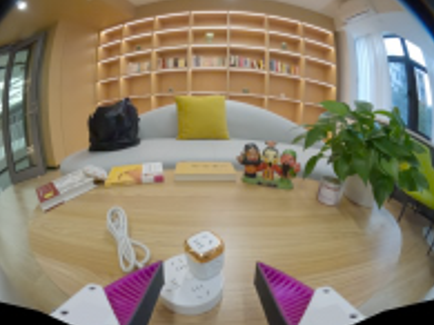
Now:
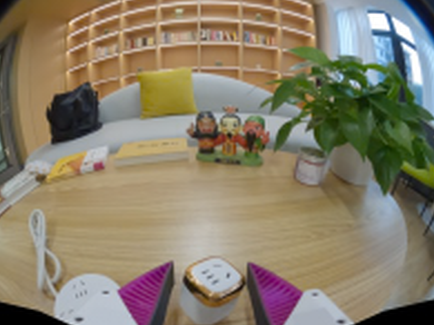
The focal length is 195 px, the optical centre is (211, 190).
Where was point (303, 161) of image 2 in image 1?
[324, 186]
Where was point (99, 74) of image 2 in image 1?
[129, 89]
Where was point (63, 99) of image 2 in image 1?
[106, 111]
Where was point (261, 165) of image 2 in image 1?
[292, 189]
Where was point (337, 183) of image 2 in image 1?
[348, 204]
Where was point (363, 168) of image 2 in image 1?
[367, 192]
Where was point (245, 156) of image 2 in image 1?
[281, 181]
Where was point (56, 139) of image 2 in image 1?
[95, 147]
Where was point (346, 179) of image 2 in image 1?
[355, 201]
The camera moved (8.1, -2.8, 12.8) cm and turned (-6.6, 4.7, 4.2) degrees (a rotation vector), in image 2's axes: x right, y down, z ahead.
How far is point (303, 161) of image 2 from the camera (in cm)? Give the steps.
In image 1: (324, 186)
Lens distortion: too large to triangulate
Depth: about 39.0 cm
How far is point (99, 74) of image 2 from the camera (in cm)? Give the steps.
In image 1: (129, 89)
Lens distortion: too large to triangulate
Depth: about 223.5 cm
